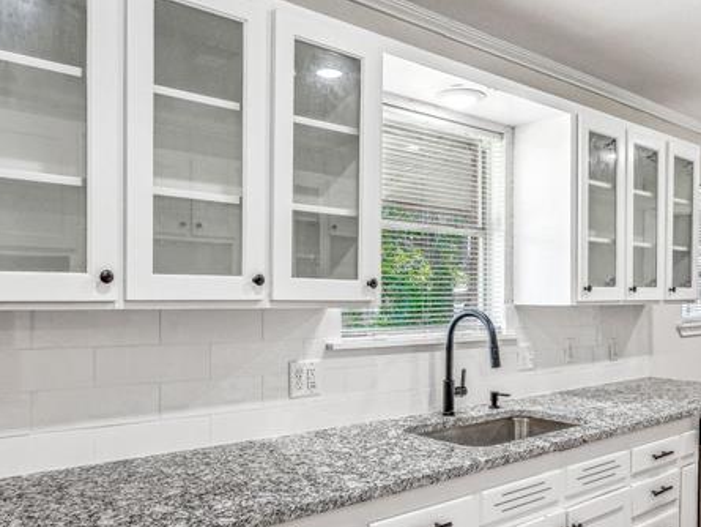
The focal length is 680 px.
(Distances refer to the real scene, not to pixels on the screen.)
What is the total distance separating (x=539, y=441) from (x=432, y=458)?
17.3 inches

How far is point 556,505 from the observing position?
2254 mm

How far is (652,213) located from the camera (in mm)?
3419

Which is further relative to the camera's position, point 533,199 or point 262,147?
point 533,199

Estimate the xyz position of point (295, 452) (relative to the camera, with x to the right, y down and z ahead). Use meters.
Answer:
(-0.16, 0.59, 2.11)

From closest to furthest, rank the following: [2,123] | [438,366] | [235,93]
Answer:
[2,123]
[235,93]
[438,366]

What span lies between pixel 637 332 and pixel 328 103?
8.61ft

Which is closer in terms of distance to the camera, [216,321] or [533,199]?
[216,321]

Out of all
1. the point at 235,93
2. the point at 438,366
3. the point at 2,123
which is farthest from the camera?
the point at 438,366

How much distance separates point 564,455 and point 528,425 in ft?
1.87

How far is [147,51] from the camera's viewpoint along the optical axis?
178 centimetres

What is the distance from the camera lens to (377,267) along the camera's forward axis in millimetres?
2216

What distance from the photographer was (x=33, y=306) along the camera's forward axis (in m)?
1.62

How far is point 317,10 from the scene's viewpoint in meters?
2.55

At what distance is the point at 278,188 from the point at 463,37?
4.75 feet

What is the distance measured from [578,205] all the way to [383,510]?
69.2 inches

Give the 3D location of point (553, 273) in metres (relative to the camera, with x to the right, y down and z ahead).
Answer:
(0.92, 0.05, 3.00)

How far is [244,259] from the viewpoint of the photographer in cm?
192

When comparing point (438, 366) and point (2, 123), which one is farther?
point (438, 366)

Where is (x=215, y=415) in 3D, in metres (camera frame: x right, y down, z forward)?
(-0.42, 0.49, 2.17)

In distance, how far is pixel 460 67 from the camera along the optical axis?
99.8 inches

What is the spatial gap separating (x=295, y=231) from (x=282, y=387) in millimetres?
603

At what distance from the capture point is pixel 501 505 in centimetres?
207
